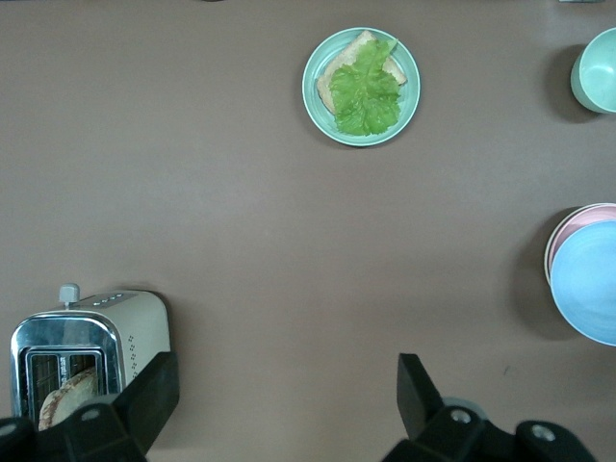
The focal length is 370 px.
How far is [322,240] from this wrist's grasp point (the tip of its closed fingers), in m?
0.498

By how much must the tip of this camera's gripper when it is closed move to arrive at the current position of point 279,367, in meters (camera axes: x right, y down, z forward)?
(-0.046, 0.173, 0.500)

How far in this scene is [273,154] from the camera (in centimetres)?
65.6

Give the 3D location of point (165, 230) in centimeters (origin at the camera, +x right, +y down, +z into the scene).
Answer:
(-25.9, -0.8, 66.0)

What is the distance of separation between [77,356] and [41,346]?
0.045 m

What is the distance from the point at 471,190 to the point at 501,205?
61 millimetres

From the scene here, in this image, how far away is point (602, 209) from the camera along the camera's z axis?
24.93 inches

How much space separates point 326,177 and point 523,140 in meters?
0.352

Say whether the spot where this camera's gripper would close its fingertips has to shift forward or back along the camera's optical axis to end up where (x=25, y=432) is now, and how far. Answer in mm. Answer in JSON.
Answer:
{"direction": "back", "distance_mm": 67}

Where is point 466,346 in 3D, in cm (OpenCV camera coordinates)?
(27.6, 19.7, 66.1)

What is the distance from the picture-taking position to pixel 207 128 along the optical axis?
655 millimetres

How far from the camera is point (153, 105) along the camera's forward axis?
0.655m

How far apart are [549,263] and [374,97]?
40.8cm

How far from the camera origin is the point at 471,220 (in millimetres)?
656

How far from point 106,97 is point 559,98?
800 millimetres

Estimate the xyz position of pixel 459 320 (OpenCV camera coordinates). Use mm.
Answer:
(264, 151, 660)

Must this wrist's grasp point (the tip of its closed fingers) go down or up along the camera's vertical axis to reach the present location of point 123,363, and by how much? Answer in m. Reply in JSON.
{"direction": "down", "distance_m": 0.113}

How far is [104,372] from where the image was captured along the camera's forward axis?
49.9cm

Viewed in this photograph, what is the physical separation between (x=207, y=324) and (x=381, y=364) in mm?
318

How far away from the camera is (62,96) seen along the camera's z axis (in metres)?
0.656

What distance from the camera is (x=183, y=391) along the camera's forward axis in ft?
2.190

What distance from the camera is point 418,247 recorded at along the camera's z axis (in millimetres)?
658
